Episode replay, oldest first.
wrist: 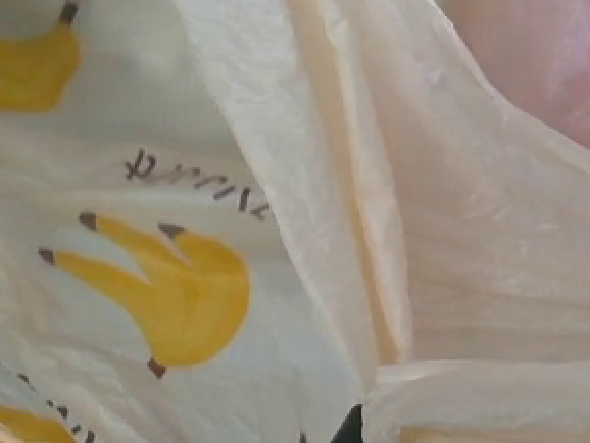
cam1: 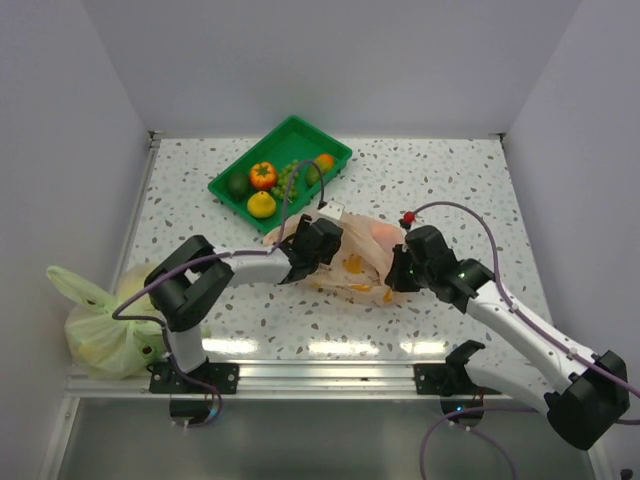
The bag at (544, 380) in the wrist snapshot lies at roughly 12 cm from the camera.
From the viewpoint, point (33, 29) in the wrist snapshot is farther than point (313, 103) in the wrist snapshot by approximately 10 cm.
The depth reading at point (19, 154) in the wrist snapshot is 27 cm.
